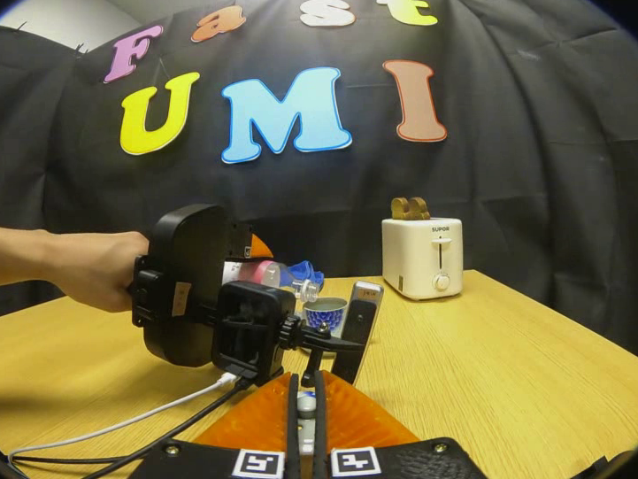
If I'm looking through this camera, how far away is the spot at (118, 171)? A rough figure will do. Answer: approximately 27 inches
How far from the camera would you say the spot at (495, 264) is? A rough figure will do. Answer: approximately 27 inches
Give the 3D distance separating the spot at (391, 228) and the spot at (337, 251). A rough figure will do. Answer: approximately 7 inches
How far does the spot at (176, 372) lie from the point of view of this shot? A rough figure will do. Answer: approximately 10 inches
does the spot at (391, 228) sit closer to the lens than the spot at (455, 240) does Answer: no
The spot at (427, 191): more than 10 inches from the lens or not? Answer: yes
